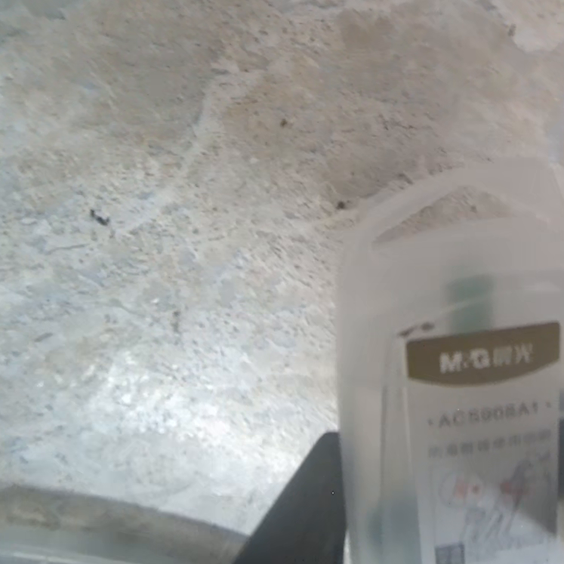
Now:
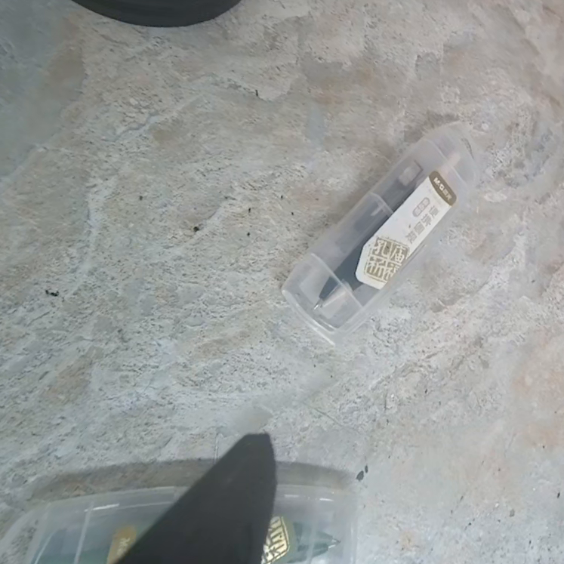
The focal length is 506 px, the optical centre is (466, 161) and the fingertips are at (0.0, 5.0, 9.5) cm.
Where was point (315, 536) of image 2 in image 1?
out of view
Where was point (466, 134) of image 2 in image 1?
out of view
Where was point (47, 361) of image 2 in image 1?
[57, 318]
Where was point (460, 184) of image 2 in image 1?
out of view
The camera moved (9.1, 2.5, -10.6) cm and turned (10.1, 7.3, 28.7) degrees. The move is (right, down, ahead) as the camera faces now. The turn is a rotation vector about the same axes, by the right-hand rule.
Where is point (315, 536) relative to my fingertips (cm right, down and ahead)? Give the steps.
Match in image 1: out of view, so can't triangulate
Estimated depth ~ 24.0 cm
Right of the camera ~ -7.1 cm
Down from the camera ~ 16.6 cm
From the fingertips = (right, down, depth) - fingertips = (-7.1, 16.6, 24.0) - (0.0, 5.0, 9.5) = (-7.1, 11.6, 14.5) cm
Between the fingers? no
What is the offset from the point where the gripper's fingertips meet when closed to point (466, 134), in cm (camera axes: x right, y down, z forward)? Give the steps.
Match in image 1: out of view, so can't triangulate
Estimated depth ~ 30.9 cm
Right of the camera = (x - centre x) * depth / focal length = (466 - 466) * 30.9 / 506 = 0.0 cm
Down from the camera = (y - centre y) * depth / focal length = (134 - 161) * 30.9 / 506 = -1.6 cm
From the fingertips = (right, down, depth) - fingertips = (0.0, -1.6, 30.9) - (0.0, 5.0, 9.5) = (0.0, -6.6, 21.4) cm
Between the fingers? no
